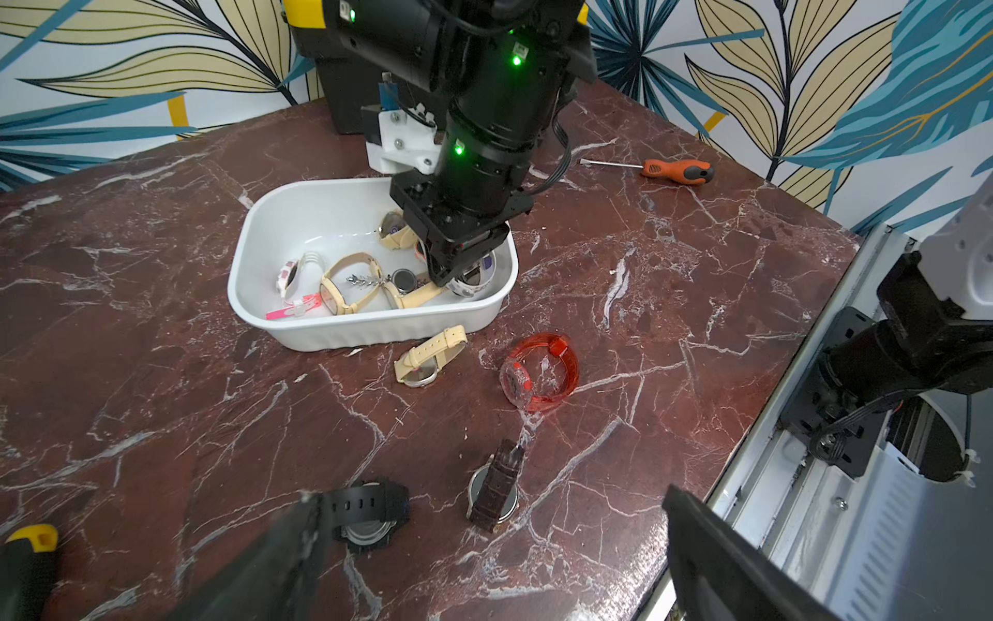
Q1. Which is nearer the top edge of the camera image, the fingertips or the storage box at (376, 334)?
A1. the storage box at (376, 334)

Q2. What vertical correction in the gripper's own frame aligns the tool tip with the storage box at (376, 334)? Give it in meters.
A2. down 0.074 m

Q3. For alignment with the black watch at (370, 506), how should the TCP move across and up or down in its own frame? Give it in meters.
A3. left 0.079 m; down 0.115 m

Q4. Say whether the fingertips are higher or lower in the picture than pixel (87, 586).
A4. higher

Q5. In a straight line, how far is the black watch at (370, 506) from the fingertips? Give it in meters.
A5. 0.162 m

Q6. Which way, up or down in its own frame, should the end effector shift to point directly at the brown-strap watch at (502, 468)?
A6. down

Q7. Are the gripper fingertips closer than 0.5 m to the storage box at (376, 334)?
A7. yes

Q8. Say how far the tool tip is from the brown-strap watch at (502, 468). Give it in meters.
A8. 0.145 m

